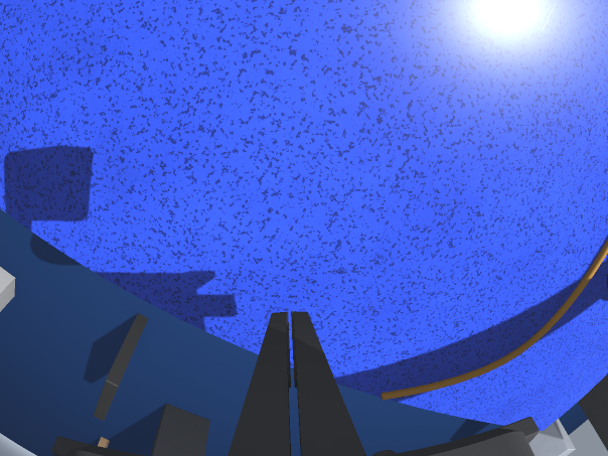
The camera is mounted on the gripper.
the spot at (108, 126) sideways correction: Left by 3 in
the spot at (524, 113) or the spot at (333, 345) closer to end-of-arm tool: The spot at (333, 345)
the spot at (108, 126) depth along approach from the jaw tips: 2 in
